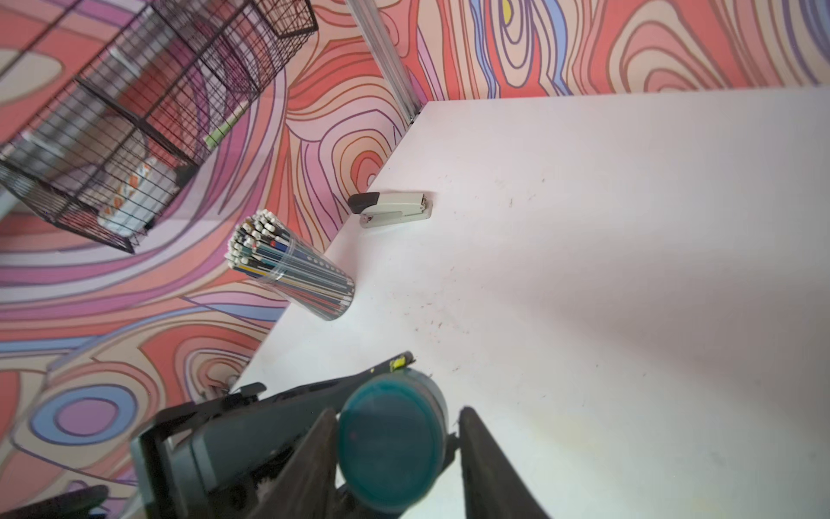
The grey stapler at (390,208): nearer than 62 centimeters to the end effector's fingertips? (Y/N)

Y

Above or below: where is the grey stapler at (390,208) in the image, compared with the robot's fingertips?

above

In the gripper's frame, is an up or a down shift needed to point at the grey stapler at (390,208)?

down

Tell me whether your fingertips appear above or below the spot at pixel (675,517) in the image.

above

